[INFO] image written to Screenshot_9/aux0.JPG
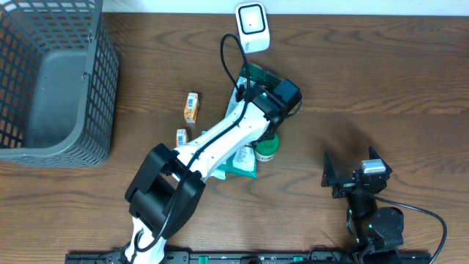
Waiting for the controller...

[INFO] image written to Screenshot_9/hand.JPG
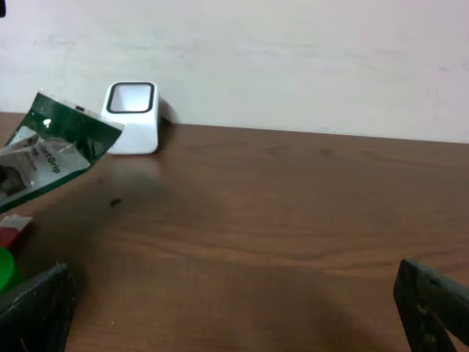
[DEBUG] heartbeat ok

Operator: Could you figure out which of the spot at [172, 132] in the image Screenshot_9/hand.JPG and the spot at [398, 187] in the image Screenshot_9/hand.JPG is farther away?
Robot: the spot at [172, 132] in the image Screenshot_9/hand.JPG
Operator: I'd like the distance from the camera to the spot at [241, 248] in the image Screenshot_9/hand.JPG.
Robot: 33.5 centimetres
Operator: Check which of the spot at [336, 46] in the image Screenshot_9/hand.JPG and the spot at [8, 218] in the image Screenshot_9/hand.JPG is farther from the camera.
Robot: the spot at [336, 46] in the image Screenshot_9/hand.JPG
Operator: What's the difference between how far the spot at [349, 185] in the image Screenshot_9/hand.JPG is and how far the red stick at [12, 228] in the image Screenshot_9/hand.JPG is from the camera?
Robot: 11.3 centimetres
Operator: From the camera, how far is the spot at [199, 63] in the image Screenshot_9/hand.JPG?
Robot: 55.8 centimetres
